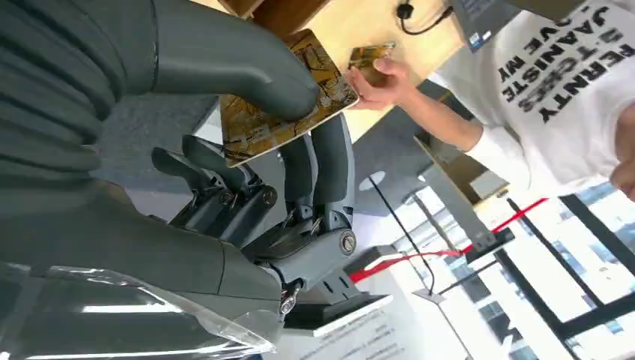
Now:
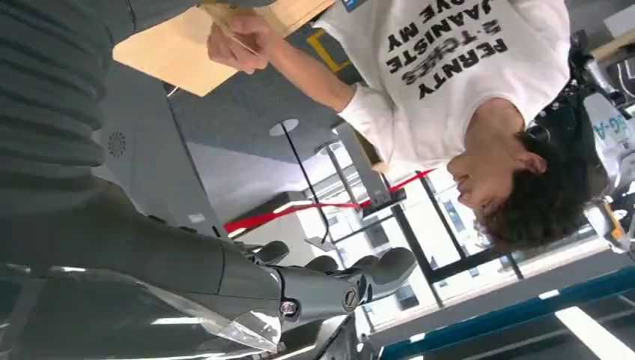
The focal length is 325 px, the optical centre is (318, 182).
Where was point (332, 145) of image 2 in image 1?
[418, 192]
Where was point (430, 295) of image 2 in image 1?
[566, 356]
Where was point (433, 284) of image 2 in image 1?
[565, 342]
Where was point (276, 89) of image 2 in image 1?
[363, 145]
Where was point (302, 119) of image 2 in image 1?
[388, 170]
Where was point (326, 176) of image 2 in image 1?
[417, 224]
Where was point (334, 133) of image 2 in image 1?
[420, 180]
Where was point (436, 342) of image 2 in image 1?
out of view
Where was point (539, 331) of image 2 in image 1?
out of view
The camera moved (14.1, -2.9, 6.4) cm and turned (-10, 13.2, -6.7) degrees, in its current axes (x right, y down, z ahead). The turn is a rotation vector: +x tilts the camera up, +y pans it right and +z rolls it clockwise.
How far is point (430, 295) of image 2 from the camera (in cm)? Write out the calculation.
Match in image 1: (566, 356)
Lens distortion: small
With the camera's turn undone = (566, 356) rotated by (10, -13.2, 6.7) degrees = (437, 291)
Shift in x = 437 - 430 = 7 px, too small to triangulate
Depth by eye ~ 436.7 cm
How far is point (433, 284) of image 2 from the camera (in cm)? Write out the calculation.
Match in image 1: (565, 342)
Lens distortion: small
With the camera's turn undone = (565, 342) rotated by (10, -13.2, 6.7) degrees = (439, 281)
Shift in x = 439 - 433 = 6 px, too small to triangulate
Depth by eye ~ 436.5 cm
